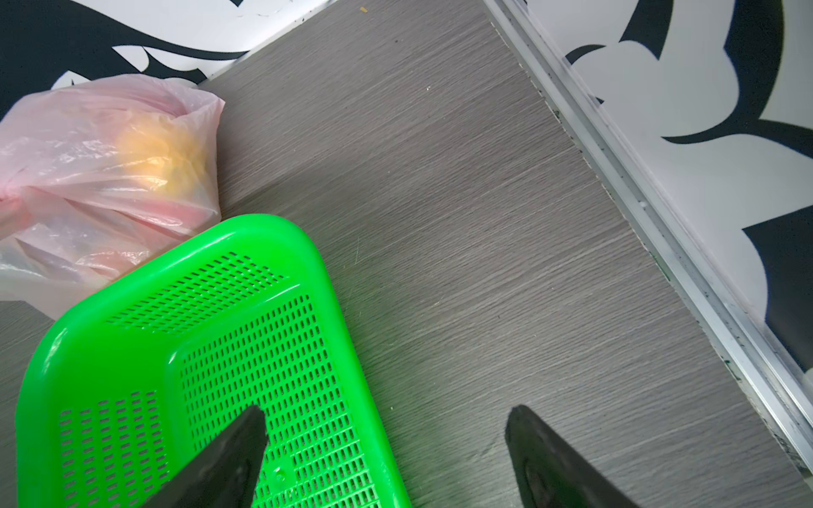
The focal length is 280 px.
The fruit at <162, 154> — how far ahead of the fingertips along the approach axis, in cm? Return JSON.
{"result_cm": 21.9}
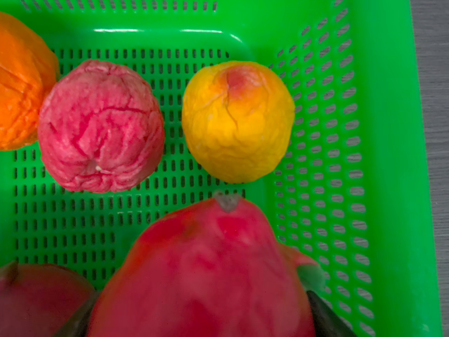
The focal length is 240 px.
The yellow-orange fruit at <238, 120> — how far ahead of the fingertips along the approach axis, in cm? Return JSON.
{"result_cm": 5.0}
